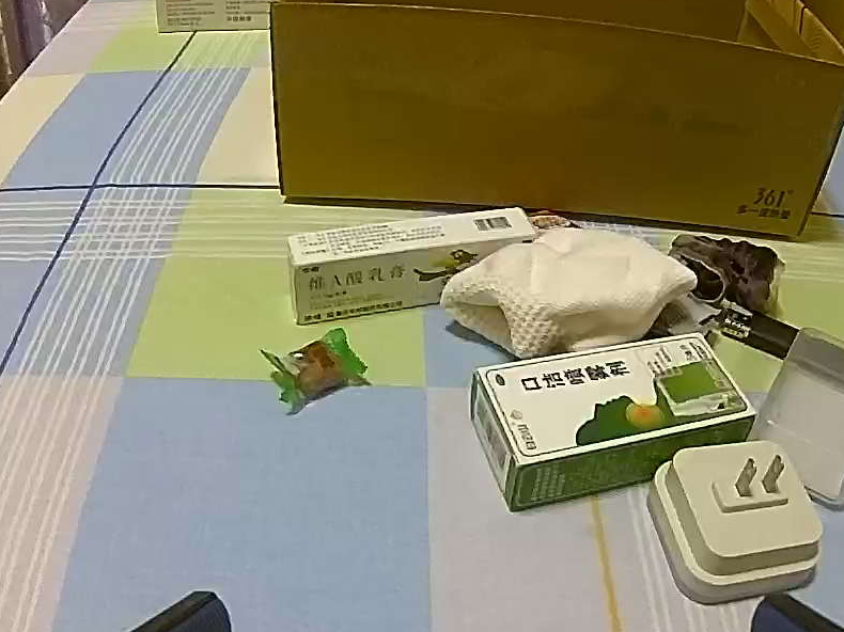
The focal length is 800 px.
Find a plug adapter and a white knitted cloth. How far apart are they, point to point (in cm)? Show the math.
Plug adapter: at (736, 517), depth ≈ 30.8 cm
White knitted cloth: at (569, 289), depth ≈ 36.0 cm
Offset in the image plane ≈ 11.6 cm
Depth offset = 36.0 − 30.8 = 5.2 cm
Distance = √(offset in the image plane² + depth offset²) = √(11.6² + 5.2²) = 12.7 cm
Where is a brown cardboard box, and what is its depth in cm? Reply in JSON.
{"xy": [451, 59], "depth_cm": 40.4}
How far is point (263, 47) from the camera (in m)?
0.619
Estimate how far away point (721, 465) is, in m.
0.325
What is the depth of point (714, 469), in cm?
32.4
